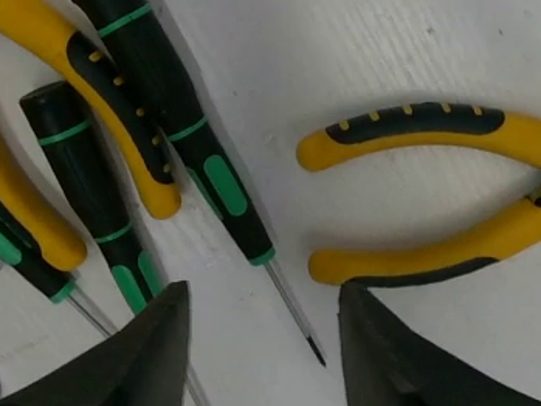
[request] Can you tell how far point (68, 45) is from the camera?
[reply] Approximately 16.6 centimeters
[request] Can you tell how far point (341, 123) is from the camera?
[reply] Approximately 17.7 centimeters
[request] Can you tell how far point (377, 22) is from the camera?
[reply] Approximately 17.5 centimeters
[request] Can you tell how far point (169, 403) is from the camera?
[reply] Approximately 11.1 centimeters
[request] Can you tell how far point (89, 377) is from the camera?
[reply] Approximately 8.7 centimeters
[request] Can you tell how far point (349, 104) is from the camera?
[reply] Approximately 18.4 centimeters
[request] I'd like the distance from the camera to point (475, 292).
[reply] Approximately 20.9 centimeters
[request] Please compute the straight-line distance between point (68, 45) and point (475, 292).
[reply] Approximately 15.1 centimeters
